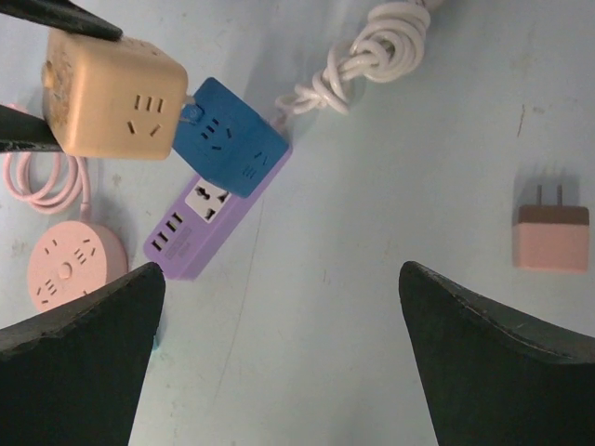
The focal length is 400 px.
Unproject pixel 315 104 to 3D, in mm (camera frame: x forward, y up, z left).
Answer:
(328, 97, -14)

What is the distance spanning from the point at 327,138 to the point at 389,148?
0.05 metres

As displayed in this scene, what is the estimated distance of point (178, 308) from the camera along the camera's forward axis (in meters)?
0.37

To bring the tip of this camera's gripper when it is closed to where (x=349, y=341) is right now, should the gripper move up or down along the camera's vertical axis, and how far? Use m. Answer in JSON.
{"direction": "down", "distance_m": 0.077}

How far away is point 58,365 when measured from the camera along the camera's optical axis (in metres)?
0.08

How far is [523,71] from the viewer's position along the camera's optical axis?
0.32 m

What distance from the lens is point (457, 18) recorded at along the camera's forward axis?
0.34 m

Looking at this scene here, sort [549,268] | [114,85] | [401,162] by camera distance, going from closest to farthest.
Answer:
[114,85]
[549,268]
[401,162]

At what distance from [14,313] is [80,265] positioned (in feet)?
0.43

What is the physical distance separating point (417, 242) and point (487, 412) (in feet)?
0.79

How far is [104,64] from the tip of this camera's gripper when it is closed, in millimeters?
128

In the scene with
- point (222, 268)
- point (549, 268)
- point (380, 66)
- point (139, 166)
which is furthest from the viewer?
point (139, 166)

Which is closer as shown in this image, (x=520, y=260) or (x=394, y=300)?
(x=520, y=260)

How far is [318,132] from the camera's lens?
35.5 centimetres

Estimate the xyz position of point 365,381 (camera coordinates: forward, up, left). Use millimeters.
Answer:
(317, -125, -53)

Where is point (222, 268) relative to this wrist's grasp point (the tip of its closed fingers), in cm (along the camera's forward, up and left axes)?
(21.4, -2.3, 6.2)

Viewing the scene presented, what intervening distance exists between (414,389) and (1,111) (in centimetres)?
32.8

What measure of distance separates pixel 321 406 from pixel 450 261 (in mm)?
155

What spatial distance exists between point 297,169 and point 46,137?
0.658ft

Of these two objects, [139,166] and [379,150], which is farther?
[139,166]

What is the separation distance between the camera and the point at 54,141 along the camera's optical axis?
207 mm

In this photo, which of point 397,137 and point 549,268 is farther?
point 397,137

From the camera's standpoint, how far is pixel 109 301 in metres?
0.10

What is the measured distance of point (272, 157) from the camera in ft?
1.05

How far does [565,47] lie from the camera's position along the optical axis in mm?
310

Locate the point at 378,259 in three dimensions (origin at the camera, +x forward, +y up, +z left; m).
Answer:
(0.327, -0.030, -0.065)

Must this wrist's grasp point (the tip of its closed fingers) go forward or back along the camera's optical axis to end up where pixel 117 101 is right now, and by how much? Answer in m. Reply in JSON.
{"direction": "forward", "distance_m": 0.045}
